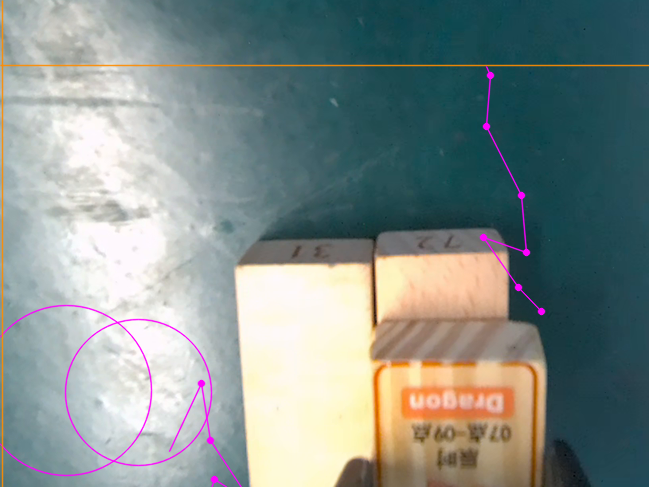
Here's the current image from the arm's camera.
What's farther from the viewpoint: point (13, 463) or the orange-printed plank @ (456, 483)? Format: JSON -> {"result": "point (13, 463)"}
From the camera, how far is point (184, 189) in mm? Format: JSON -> {"result_mm": 116}
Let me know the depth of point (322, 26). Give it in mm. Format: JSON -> {"result_mm": 102}
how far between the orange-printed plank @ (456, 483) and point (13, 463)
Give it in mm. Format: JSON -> {"result_mm": 101}
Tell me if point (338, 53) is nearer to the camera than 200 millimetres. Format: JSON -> {"result": true}
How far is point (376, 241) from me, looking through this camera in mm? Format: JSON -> {"result_mm": 108}
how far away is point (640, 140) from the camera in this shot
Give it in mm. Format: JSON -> {"result_mm": 98}
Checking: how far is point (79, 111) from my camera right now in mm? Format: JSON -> {"result_mm": 115}
